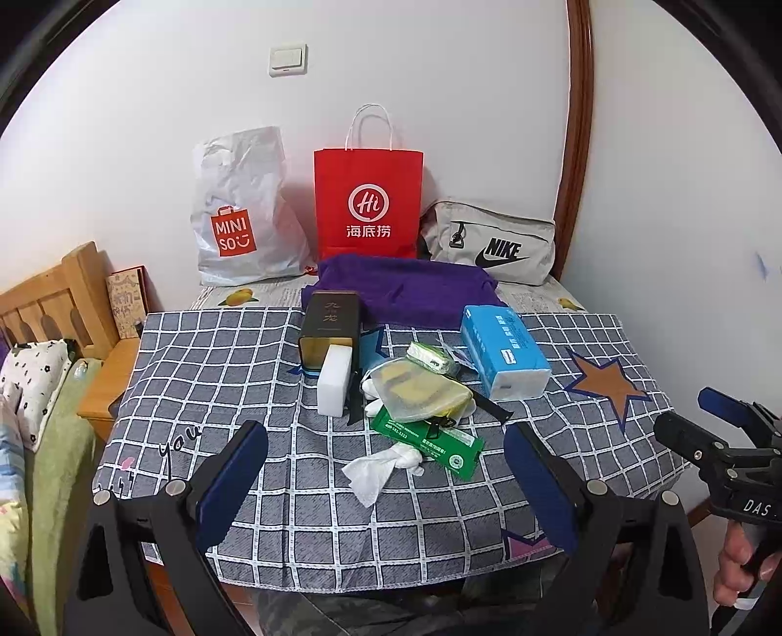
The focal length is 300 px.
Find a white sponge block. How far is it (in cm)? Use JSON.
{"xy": [335, 374], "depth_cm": 33.6}
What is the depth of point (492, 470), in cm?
30.1
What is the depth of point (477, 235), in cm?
63.7
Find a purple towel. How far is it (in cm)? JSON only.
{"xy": [408, 292], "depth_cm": 59.3}
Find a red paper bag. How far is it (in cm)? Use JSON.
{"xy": [367, 191], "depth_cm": 57.4}
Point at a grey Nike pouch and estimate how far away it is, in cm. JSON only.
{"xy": [514, 248], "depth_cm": 64.2}
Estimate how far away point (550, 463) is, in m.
0.077
